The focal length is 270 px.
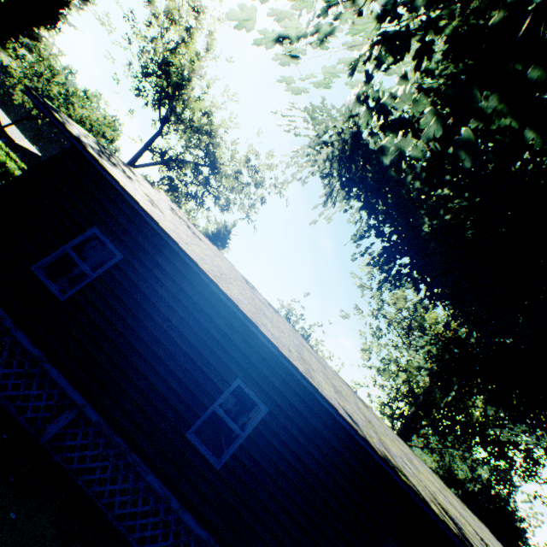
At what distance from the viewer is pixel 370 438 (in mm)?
5957

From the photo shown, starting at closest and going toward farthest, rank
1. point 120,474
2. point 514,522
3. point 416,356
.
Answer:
point 120,474
point 416,356
point 514,522

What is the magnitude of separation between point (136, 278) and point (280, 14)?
6.30 m

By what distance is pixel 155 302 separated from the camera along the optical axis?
6473 mm

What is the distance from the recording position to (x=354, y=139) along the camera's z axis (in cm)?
879

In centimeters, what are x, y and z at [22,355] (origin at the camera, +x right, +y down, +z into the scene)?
(-523, 172, 570)

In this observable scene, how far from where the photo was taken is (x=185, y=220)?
11156 millimetres

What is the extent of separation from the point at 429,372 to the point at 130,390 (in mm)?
9505

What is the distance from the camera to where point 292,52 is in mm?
6617

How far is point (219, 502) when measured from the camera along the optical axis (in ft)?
18.8

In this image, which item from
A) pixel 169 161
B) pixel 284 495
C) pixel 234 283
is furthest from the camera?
pixel 169 161

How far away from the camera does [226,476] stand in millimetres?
5879

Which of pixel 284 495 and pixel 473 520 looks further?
pixel 473 520

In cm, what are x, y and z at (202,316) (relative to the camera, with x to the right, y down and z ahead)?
(-171, 105, 664)

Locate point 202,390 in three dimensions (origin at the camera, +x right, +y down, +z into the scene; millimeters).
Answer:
(-1602, 2651, 6215)

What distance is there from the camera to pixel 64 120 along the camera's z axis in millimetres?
6078

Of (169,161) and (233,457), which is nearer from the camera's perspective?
(233,457)

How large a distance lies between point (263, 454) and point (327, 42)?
9.28 metres

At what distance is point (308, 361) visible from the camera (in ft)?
25.3

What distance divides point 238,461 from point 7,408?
188 inches

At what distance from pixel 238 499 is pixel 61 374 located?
4.54m

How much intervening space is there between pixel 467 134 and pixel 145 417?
8997mm

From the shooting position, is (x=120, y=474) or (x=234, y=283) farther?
(x=234, y=283)
